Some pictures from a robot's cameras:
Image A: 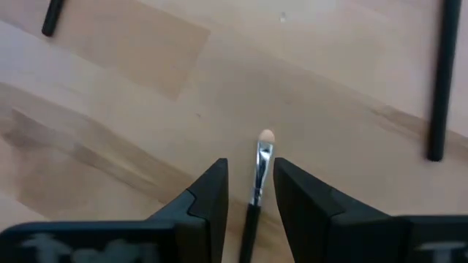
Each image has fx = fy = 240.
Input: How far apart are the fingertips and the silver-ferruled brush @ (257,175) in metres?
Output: 0.014 m
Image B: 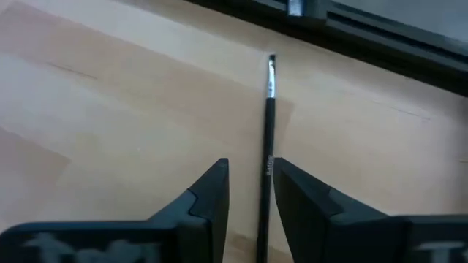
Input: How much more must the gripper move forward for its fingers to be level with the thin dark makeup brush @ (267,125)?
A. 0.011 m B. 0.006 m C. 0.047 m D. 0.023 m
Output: C
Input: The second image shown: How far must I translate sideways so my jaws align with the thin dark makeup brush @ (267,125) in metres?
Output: 0.011 m to the right
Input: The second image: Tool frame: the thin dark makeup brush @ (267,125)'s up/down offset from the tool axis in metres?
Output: 0.005 m up
